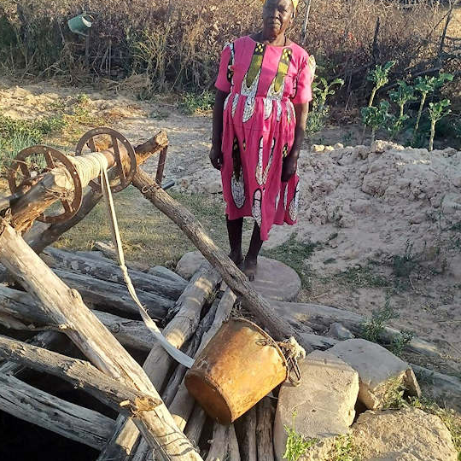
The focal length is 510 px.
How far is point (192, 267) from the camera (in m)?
3.838
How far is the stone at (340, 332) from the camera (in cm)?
307.8
